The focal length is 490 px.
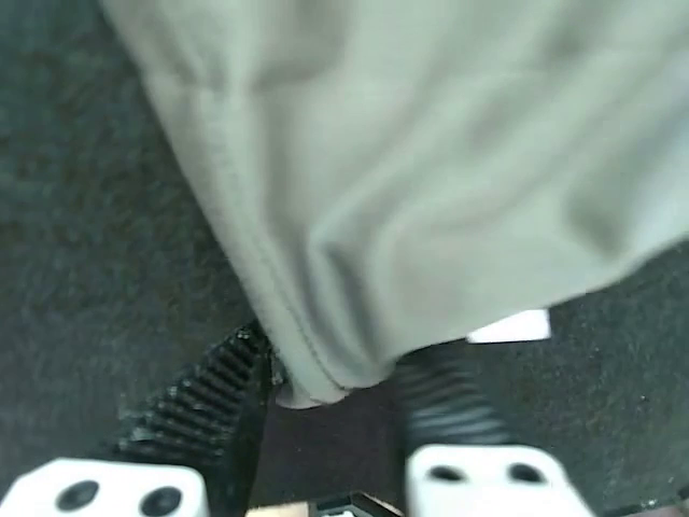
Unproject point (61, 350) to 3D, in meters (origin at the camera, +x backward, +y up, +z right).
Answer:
(-0.131, -0.027, -0.072)

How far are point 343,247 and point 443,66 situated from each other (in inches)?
1.73

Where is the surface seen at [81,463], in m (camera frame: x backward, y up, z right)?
(-0.074, -0.032, -0.038)

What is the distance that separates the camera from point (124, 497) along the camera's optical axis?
6.9cm

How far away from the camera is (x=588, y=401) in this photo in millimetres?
148

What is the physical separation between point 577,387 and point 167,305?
0.12 metres

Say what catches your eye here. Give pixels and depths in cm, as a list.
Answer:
- grey shirt [432, 162]: 11.0 cm

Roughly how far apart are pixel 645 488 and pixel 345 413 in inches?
4.53

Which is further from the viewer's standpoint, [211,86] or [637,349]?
[637,349]

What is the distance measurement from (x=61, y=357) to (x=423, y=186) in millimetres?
105

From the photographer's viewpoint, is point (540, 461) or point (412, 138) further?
point (412, 138)

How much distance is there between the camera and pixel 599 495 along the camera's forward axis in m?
0.17

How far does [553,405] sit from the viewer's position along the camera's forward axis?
0.15m

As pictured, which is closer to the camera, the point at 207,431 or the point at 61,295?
the point at 207,431

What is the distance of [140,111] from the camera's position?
0.10 m

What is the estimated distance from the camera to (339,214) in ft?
0.36

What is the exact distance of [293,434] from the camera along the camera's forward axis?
15.0 centimetres

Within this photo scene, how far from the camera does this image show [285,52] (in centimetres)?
9.7
